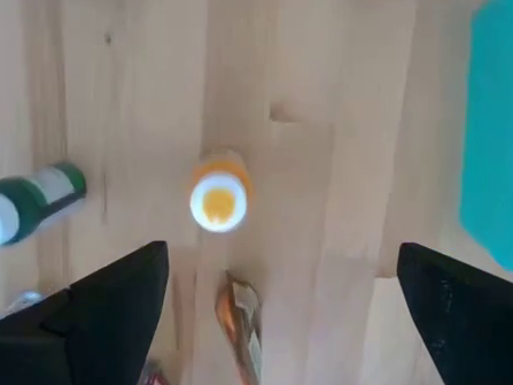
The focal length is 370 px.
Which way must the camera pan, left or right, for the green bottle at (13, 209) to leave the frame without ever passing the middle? right
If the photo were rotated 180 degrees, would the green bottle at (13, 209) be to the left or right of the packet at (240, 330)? right
